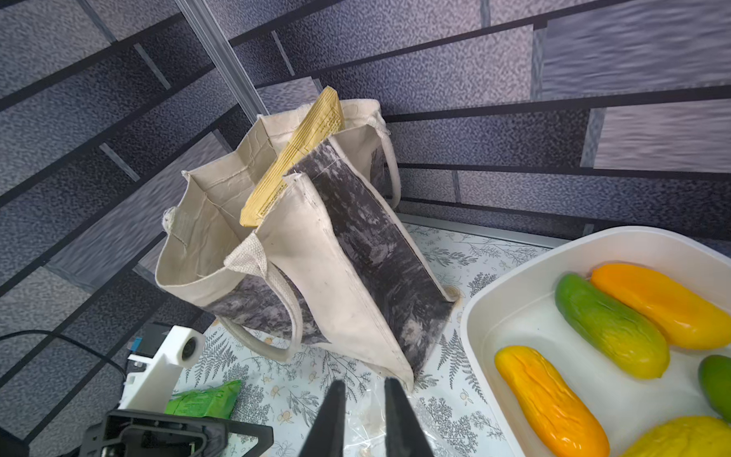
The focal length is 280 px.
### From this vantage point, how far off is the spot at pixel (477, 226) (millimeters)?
537 mm

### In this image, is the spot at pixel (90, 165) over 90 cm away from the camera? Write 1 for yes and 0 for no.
0

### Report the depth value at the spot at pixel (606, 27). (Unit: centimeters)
30.2 cm

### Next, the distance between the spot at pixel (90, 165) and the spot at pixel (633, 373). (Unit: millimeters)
795 mm

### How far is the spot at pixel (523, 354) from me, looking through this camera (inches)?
12.7 in

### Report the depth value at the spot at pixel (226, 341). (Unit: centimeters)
55.8 cm

